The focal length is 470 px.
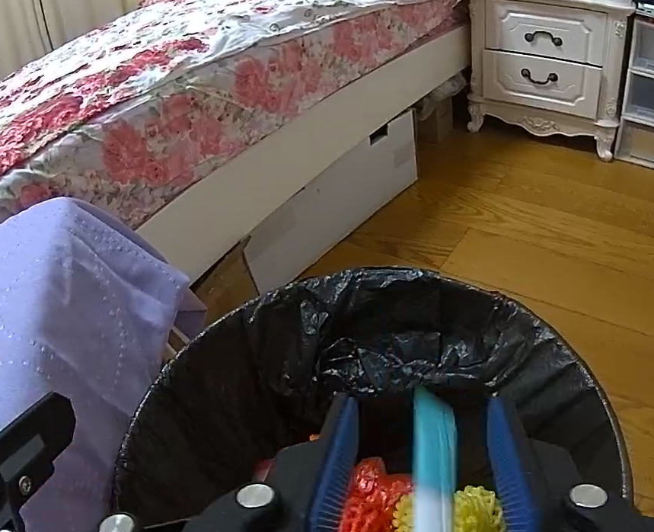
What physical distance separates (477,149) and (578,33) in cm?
53.7

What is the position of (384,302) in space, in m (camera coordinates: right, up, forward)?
(0.038, -0.024, 0.306)

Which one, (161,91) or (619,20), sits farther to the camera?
(619,20)

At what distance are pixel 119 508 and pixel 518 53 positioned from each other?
5.150ft

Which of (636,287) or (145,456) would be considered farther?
(636,287)

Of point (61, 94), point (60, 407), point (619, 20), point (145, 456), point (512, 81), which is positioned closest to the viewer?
point (60, 407)

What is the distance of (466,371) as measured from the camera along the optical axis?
0.884ft

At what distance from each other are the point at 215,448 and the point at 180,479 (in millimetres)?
37

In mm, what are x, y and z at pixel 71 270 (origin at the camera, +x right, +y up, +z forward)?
(-179, -1, 292)

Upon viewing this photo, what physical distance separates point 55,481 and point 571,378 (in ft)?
0.88

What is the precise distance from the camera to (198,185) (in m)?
0.81

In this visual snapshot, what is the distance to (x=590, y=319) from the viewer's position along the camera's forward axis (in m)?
0.91

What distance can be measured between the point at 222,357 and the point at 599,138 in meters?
1.50

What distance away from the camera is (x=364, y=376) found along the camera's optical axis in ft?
0.97

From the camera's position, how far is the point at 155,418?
0.860ft

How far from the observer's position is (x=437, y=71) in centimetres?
137.4

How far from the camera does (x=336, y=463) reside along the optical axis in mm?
89

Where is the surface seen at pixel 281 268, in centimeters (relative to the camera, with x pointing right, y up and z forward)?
(-11.0, -0.6, 112.8)

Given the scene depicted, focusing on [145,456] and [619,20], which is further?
[619,20]

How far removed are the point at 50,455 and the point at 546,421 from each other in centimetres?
23.5

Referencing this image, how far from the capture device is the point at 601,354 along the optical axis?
2.731 ft

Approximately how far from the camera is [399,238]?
1.24 meters

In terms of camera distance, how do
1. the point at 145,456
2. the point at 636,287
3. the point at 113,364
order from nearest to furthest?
the point at 145,456, the point at 113,364, the point at 636,287
